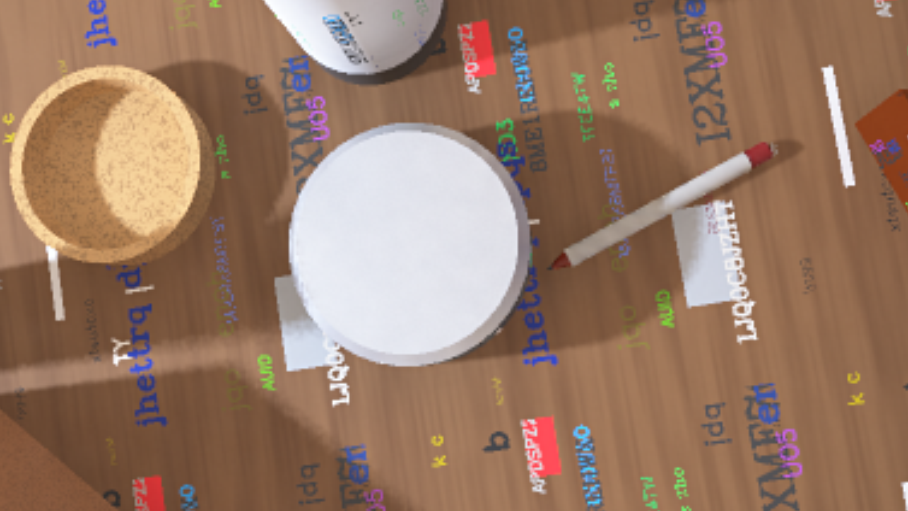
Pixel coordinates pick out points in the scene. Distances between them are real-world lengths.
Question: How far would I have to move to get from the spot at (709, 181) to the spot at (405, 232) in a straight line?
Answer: roughly 112 mm

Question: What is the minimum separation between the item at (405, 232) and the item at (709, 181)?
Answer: roughly 6 mm

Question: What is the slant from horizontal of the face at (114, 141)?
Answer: roughly 0 deg

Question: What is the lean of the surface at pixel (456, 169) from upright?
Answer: roughly 90 deg

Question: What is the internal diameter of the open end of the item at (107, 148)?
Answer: roughly 65 mm

